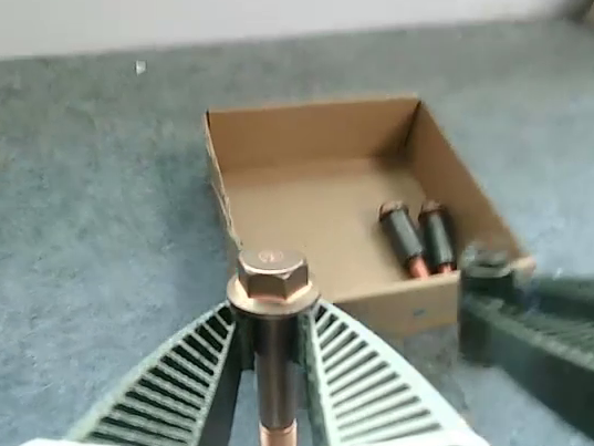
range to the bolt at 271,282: 10.8 cm.
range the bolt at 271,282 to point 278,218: 21.7 cm.
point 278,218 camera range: 32.5 cm.
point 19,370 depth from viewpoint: 24.2 cm.
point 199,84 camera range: 41.3 cm.
